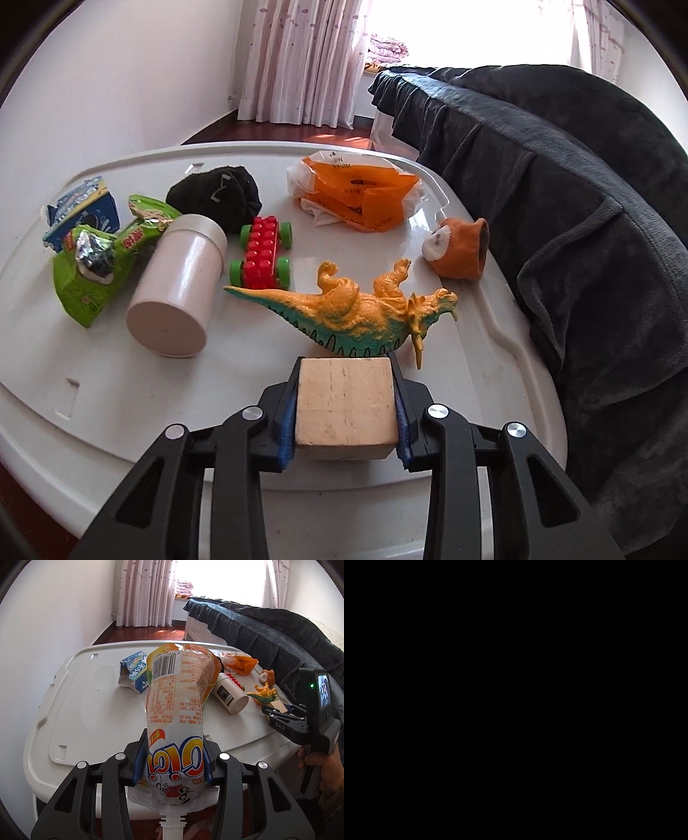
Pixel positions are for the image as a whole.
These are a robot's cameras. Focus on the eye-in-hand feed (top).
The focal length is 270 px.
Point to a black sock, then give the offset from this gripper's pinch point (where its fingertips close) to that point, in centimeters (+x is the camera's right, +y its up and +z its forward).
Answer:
(217, 196), offset (-9.6, 11.2, 3.9)

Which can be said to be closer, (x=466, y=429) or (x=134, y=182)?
(x=466, y=429)

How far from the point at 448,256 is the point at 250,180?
0.529 ft

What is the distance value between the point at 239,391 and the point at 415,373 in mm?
97

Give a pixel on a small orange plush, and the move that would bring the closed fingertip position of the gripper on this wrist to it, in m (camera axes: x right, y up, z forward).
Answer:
(460,250), offset (0.081, 0.071, 0.045)

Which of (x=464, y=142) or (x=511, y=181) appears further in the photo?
(x=464, y=142)

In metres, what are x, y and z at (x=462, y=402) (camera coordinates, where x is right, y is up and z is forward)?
(0.067, -0.059, 0.133)

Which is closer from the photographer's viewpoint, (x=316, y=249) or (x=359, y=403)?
(x=359, y=403)

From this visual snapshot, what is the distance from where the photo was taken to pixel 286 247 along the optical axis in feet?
0.635

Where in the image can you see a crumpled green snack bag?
(102,268)

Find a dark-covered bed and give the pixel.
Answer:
(581,181)

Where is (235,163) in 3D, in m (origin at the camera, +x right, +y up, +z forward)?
(-0.137, 0.167, 0.274)

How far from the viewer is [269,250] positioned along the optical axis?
16.0 cm

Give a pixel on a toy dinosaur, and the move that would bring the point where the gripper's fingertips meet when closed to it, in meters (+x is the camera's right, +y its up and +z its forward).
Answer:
[357,314], offset (0.004, 0.029, -0.005)

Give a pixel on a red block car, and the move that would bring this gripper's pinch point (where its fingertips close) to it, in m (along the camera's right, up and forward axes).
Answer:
(263,255), offset (-0.053, 0.064, 0.029)

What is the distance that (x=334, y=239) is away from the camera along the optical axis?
0.209 metres

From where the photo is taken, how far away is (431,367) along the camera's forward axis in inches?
5.78

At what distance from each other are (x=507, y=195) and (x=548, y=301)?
117mm

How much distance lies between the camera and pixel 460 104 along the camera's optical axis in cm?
29.7

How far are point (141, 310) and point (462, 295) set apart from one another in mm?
209

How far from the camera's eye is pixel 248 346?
13.8cm

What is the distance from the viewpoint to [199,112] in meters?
1.000

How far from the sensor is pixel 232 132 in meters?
1.324
